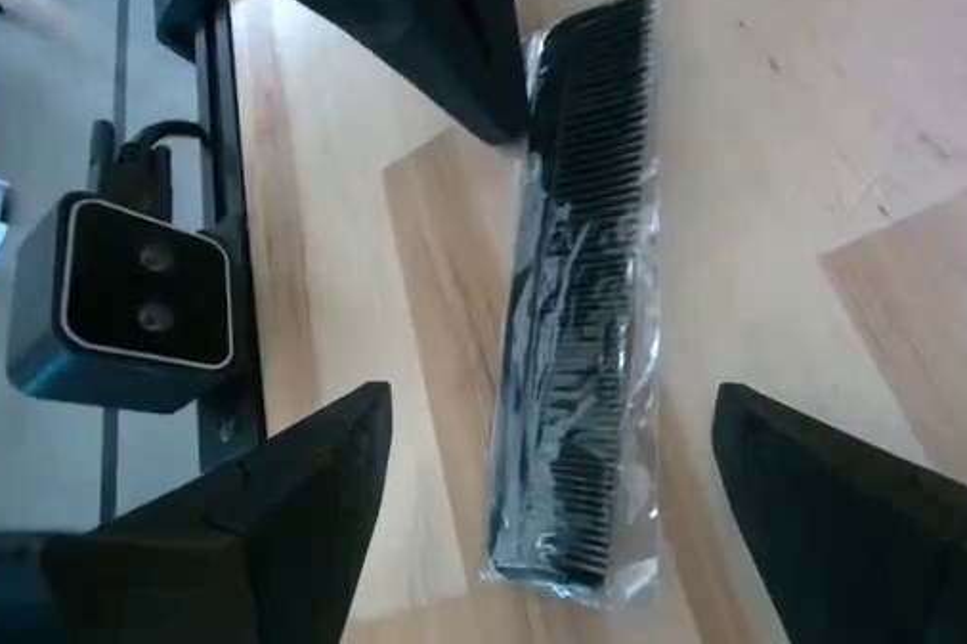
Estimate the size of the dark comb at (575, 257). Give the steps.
Physical size ≈ 12.9 cm
Opposite edges: (548, 586), (597, 9)
Size in the image = √((597 - 548)² + (586 - 9)²) = 579 px
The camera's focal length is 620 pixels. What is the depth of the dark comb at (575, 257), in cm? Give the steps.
Distance from the camera = focal length · physical size / size in the image = 620 · 12.9 / 579 = 13.8 cm
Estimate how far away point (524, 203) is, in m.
0.14
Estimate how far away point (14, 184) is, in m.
2.35
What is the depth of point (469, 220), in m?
0.15
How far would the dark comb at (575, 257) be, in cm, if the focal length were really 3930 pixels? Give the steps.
Distance from the camera = focal length · physical size / size in the image = 3930 · 12.9 / 579 = 87.6 cm
